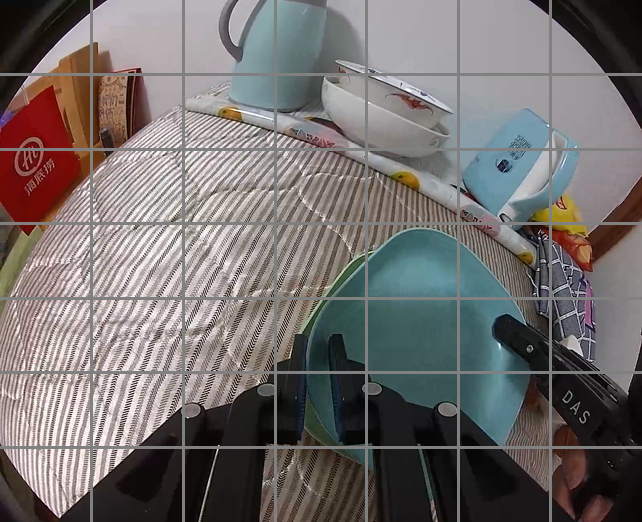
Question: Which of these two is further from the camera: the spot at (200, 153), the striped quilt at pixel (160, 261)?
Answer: the spot at (200, 153)

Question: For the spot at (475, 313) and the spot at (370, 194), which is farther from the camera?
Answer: the spot at (370, 194)

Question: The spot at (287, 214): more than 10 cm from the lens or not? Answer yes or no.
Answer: yes

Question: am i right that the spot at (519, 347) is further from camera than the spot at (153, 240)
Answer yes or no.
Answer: no

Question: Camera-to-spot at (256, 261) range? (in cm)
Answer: 18.6 cm

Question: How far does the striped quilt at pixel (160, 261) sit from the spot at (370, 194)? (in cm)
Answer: 22.2 cm

